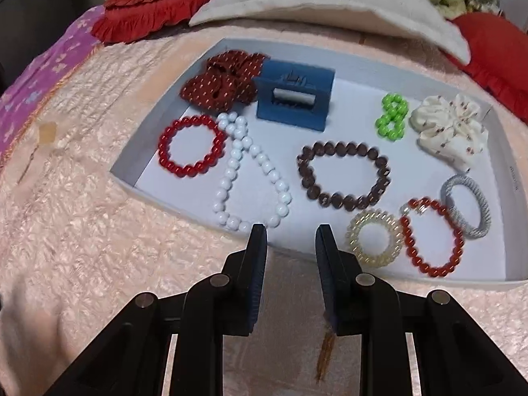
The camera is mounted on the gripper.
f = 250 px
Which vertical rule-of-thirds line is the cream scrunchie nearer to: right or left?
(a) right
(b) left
(a) right
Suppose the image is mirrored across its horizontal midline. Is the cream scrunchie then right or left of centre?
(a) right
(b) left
(a) right
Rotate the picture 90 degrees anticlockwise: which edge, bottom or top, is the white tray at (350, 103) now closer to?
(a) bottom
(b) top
(b) top
